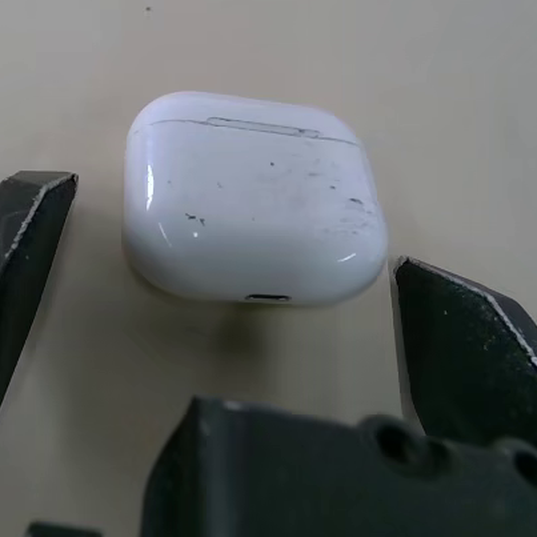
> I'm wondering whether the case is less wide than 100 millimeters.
Yes.
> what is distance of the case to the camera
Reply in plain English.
The case appears at a camera distance of 90 millimeters.
